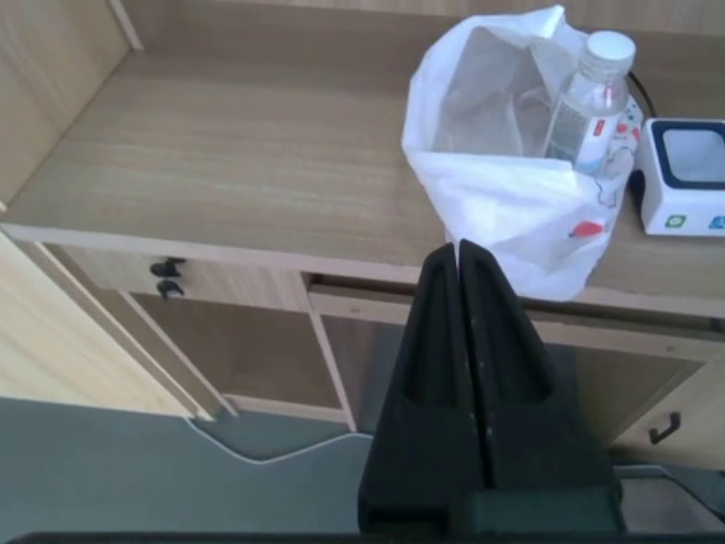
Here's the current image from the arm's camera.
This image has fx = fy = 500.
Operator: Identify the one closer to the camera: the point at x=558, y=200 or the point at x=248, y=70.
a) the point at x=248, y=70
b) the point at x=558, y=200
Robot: b
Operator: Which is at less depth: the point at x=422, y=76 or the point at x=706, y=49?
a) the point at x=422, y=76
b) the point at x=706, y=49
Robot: a
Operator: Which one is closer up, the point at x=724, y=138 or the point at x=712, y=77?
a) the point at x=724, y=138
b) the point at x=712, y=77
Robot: a
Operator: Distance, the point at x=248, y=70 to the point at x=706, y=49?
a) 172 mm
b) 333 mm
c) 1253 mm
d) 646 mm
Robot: d
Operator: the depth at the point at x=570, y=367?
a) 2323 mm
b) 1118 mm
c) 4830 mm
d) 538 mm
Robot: b
